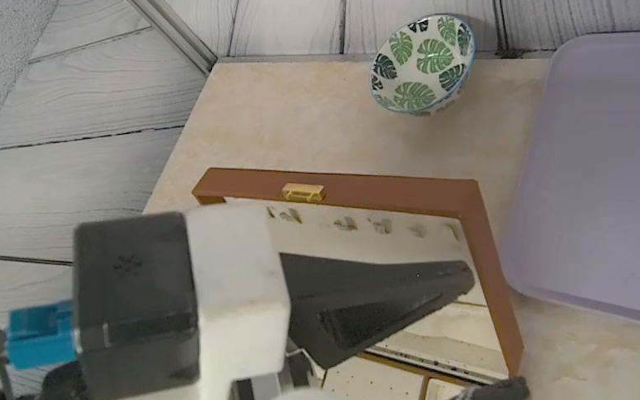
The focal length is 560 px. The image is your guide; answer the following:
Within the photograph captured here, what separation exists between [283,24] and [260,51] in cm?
8.0

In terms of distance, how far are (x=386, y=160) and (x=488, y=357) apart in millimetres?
260

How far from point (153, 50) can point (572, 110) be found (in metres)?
0.59

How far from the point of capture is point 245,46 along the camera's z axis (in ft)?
2.74

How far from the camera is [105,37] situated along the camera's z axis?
2.571 feet

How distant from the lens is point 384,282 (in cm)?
19.8

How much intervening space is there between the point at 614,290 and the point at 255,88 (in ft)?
1.76

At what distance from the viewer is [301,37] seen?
76.6 centimetres

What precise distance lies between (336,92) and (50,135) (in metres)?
0.40

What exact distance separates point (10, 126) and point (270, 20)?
373 millimetres

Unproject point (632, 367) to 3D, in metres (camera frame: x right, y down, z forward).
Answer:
(0.240, 0.118, 0.446)

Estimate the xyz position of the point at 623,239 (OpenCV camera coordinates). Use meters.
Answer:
(0.257, 0.030, 0.483)

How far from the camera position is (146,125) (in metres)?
0.84

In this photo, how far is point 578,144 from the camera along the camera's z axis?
1.763 ft

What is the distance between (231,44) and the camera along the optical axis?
0.84 m

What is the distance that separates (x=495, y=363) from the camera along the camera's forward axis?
1.446ft

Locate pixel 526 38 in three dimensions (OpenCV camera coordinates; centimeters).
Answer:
(23.2, -17.1, 62.4)

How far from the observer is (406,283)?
19.9cm
